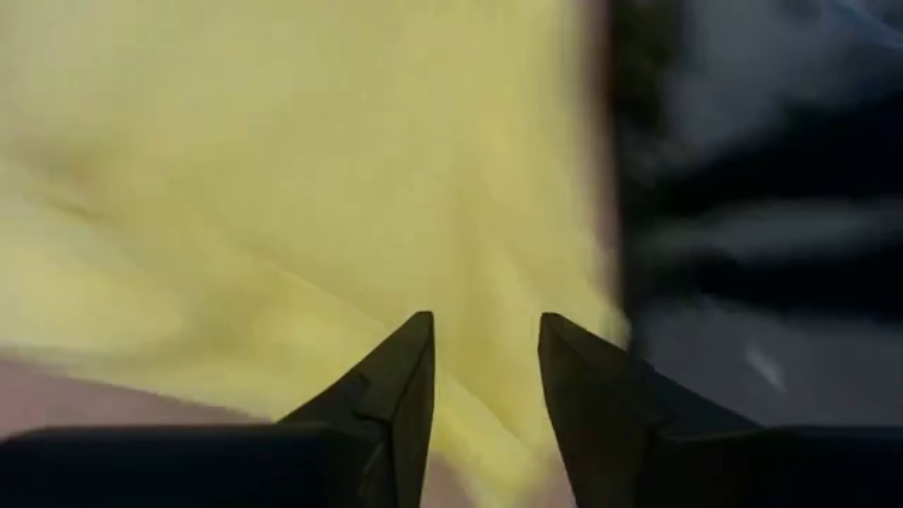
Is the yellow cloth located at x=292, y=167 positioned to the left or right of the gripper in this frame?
Left
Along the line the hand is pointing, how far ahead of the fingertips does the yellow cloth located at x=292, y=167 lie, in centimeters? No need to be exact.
14 cm
